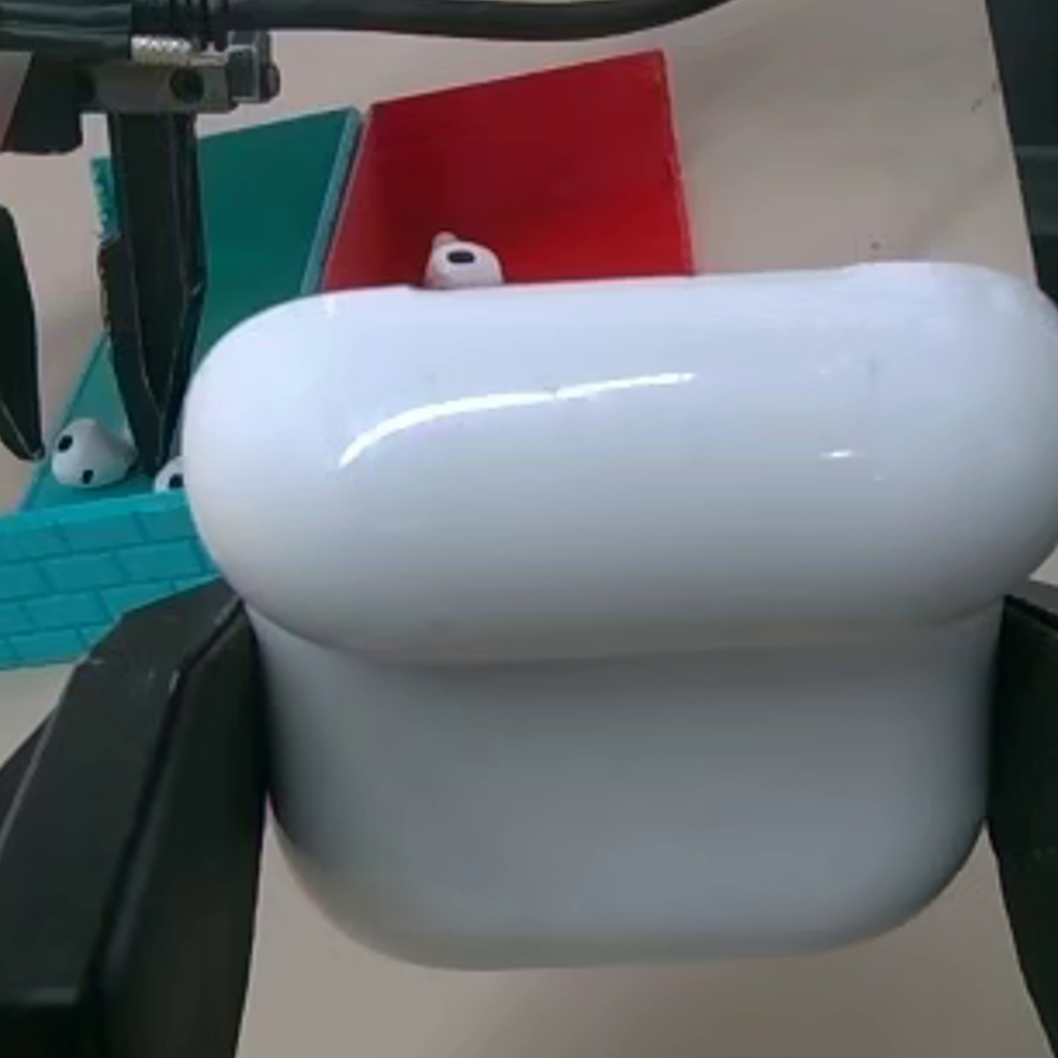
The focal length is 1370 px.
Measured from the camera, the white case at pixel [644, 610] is 8 cm away.
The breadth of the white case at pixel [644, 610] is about 4 cm.
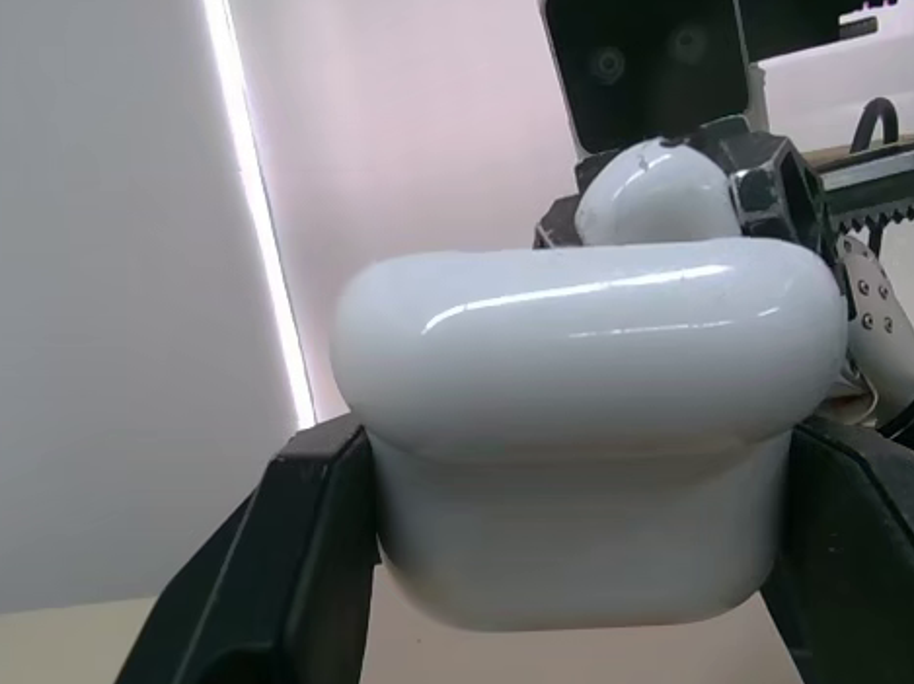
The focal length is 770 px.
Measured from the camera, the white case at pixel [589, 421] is 8 cm away.
